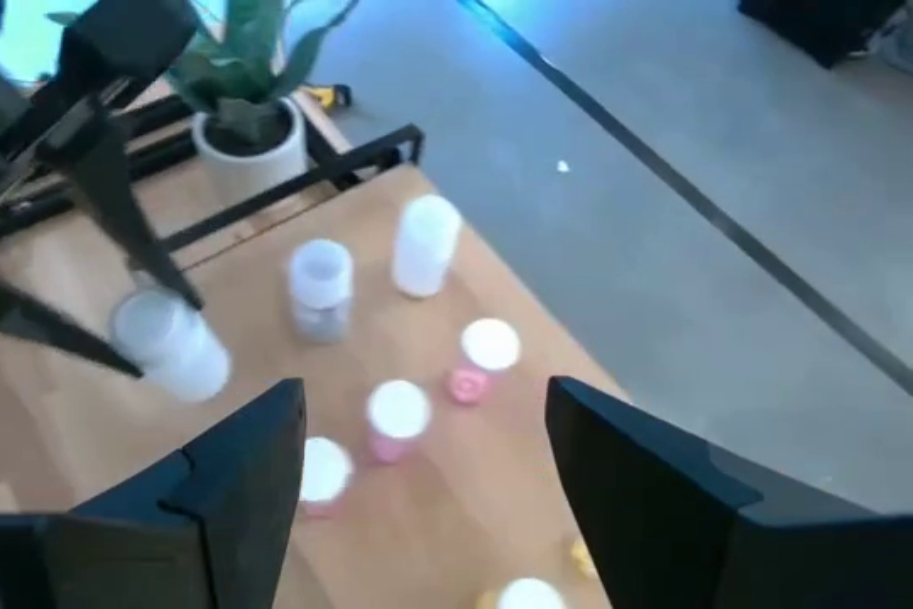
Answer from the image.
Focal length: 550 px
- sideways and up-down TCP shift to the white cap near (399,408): Left: 0.3cm; down: 7.1cm
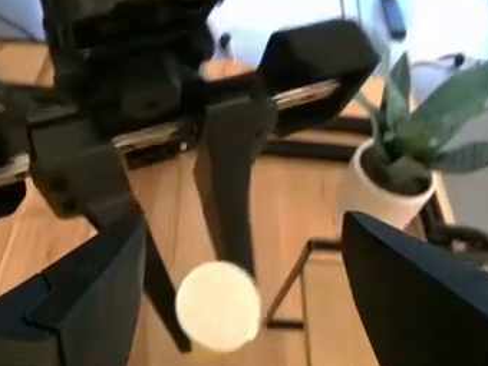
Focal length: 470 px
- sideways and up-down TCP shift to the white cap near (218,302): Left: 0.7cm; down: 3.6cm
